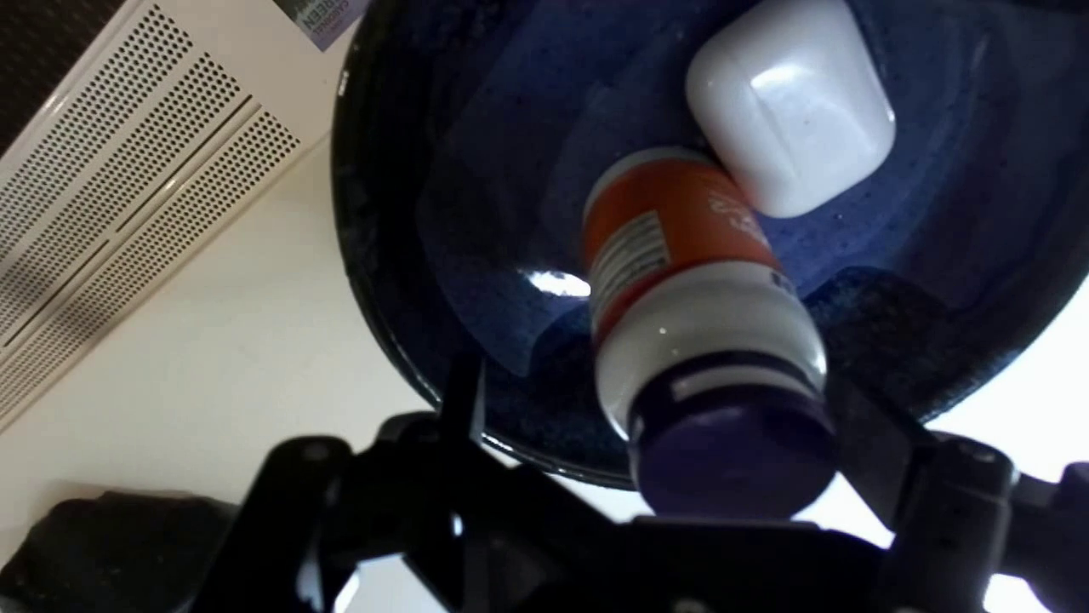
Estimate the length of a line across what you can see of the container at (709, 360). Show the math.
True size: about 5.0 cm
Edge pixels: (595, 345), (813, 323)
Size in pixels = sqrt((813 - 595)^2 + (345 - 323)^2) = 219 px
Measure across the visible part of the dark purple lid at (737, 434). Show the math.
True size: about 4.0 cm
Edge pixels: (632, 436), (833, 434)
Size in pixels = sqrt((833 - 632)^2 + (436 - 434)^2) = 201 px
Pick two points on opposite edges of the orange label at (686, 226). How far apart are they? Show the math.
True size: about 4.6 cm
Edge pixels: (589, 265), (744, 203)
Size in pixels = sqrt((744 - 589)^2 + (265 - 203)^2) = 167 px
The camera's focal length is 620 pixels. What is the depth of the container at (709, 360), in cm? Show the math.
Distance = focal length * true size / size in pixels = 620 * 5.0 / 219 = 14.2 cm
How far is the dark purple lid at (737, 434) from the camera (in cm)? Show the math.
Distance = focal length * true size / size in pixels = 620 * 4.0 / 201 = 12.3 cm
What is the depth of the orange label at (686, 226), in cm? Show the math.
Distance = focal length * true size / size in pixels = 620 * 4.6 / 167 = 17.1 cm
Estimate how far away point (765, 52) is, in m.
0.152
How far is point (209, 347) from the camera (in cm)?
25.2
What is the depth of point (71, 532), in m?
0.291
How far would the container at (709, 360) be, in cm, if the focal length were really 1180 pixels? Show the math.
Distance = focal length * true size / size in pixels = 1180 * 5.0 / 219 = 26.9 cm
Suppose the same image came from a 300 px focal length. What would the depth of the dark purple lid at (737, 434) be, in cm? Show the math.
Distance = focal length * true size / size in pixels = 300 * 4.0 / 201 = 6.0 cm
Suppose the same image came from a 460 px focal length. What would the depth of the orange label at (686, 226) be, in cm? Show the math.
Distance = focal length * true size / size in pixels = 460 * 4.6 / 167 = 12.7 cm
